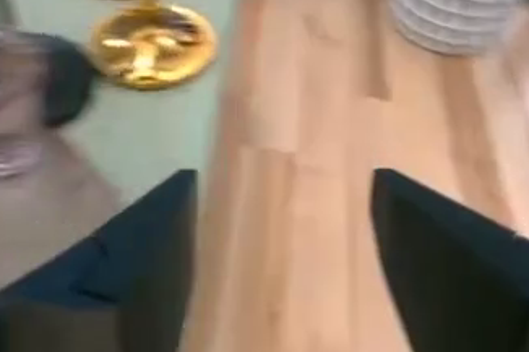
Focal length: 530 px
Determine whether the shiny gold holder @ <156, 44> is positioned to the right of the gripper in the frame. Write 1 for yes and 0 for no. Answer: 0
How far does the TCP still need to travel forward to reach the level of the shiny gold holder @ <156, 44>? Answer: 17.8 centimetres
